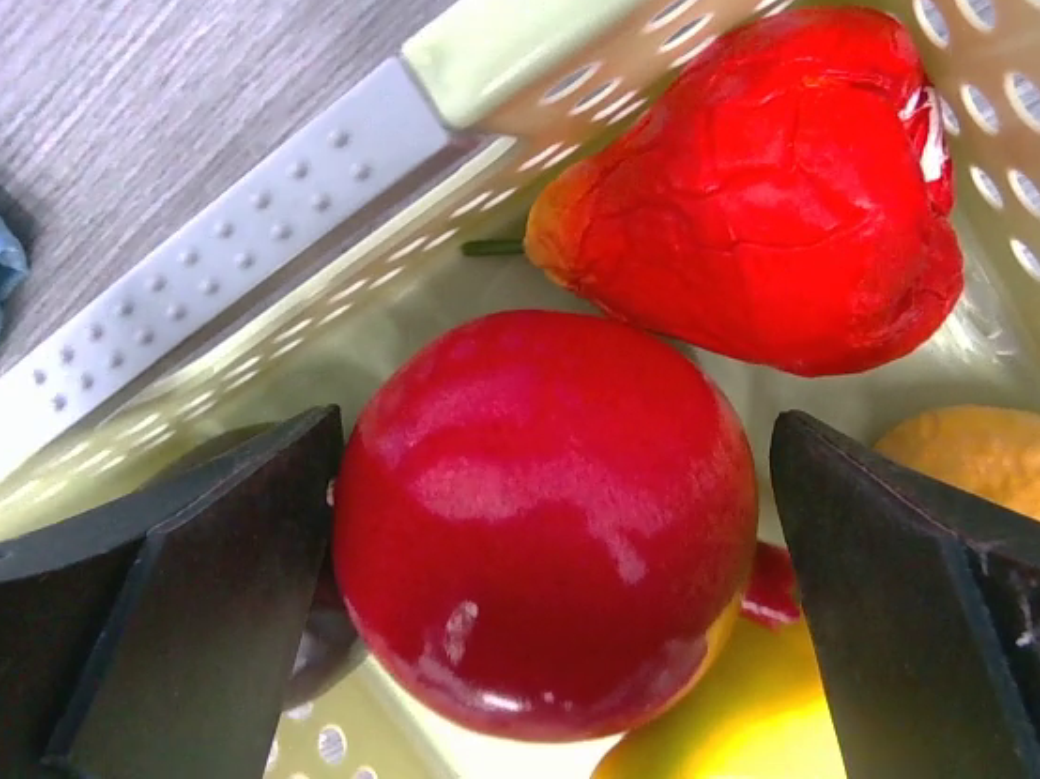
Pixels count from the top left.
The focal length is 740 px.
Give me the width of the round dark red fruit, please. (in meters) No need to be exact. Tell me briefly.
The span of the round dark red fruit from edge to edge is 0.07m.
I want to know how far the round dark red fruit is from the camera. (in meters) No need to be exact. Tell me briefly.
Looking through the camera, the round dark red fruit is about 0.11m away.
